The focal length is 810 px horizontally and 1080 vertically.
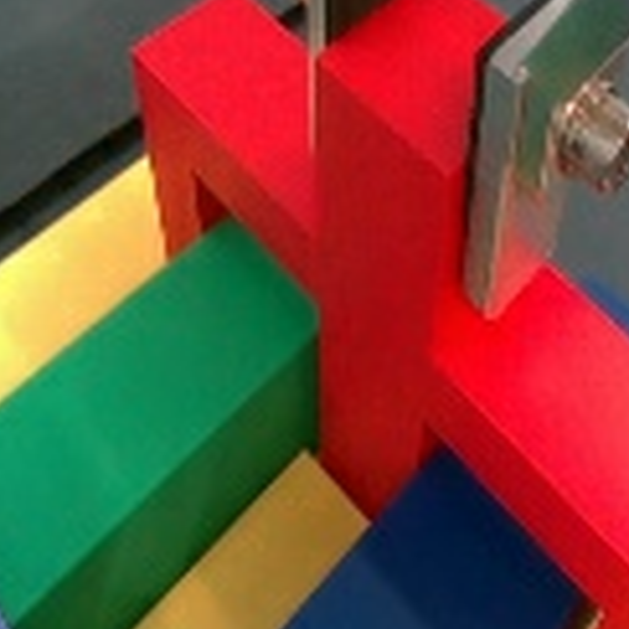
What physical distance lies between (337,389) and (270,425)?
0.017 m

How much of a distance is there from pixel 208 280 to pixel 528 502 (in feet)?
0.288

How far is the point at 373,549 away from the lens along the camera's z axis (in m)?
0.156

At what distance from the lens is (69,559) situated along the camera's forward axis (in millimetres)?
159

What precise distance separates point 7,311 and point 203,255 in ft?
0.223

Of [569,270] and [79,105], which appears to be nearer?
[569,270]

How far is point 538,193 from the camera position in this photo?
0.125 metres

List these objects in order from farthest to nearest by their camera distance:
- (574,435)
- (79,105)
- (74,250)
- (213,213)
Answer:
(79,105) > (74,250) > (213,213) > (574,435)

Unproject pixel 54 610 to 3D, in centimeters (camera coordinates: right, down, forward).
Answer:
(-5.0, 4.3, 15.9)

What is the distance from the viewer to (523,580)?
0.152 metres

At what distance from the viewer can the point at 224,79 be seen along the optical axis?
186 millimetres

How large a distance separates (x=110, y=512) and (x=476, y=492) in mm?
74

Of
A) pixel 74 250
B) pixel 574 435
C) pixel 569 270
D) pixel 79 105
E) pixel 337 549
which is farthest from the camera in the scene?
pixel 79 105

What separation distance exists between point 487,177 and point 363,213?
0.107 ft

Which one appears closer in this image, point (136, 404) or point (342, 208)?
point (342, 208)

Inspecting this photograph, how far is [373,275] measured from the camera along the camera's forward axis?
153 mm

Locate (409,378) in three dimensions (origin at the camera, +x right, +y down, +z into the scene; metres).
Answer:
(0.019, 0.010, 0.157)

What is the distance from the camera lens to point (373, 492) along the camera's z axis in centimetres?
19.3

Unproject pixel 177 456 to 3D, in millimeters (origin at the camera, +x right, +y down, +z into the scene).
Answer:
(-28, 22, 170)

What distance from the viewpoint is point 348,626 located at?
0.149m

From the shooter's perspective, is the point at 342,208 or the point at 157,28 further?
the point at 157,28

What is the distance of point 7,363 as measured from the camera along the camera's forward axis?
22.2 cm
